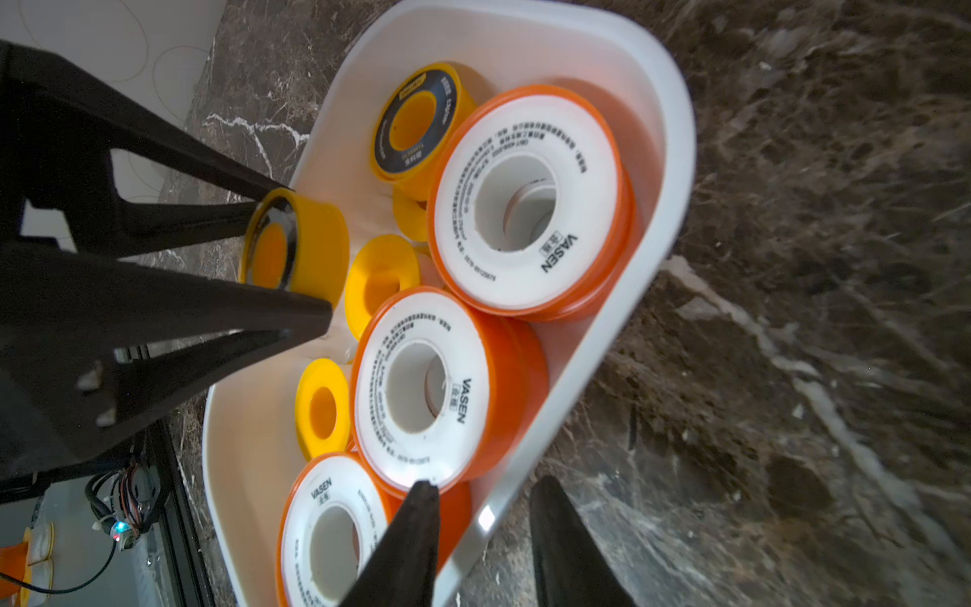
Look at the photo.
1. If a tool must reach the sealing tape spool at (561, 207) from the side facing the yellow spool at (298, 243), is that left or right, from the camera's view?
left
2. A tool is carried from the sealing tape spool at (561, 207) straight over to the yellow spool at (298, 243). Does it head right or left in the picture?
left
